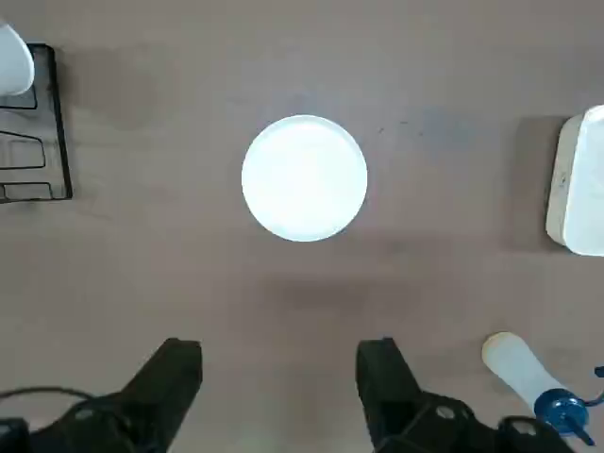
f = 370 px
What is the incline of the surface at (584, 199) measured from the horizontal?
1 deg
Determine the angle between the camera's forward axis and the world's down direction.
10 deg
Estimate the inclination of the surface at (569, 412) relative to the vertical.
87 deg
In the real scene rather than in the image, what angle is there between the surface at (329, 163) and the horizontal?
14 deg
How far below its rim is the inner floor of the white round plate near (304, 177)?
0.019 m
